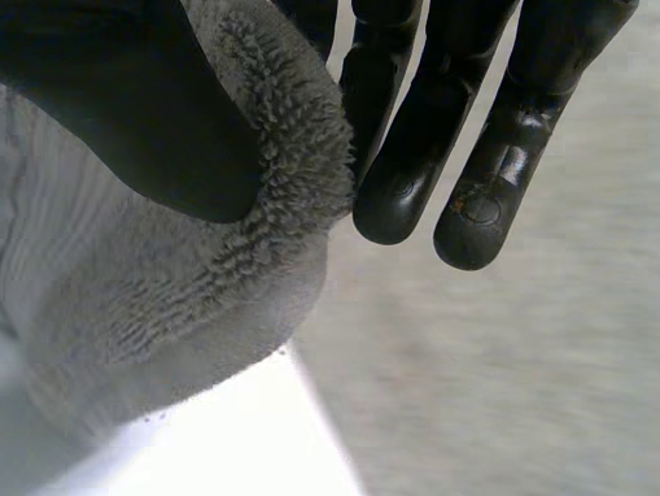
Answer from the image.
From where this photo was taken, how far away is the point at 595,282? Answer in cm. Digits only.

59.1

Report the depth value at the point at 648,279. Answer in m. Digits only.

0.572

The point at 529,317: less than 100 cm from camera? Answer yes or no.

yes

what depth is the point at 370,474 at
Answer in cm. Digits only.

70.2

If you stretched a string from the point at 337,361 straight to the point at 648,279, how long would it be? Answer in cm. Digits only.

38.7

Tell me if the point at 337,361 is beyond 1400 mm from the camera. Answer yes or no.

no

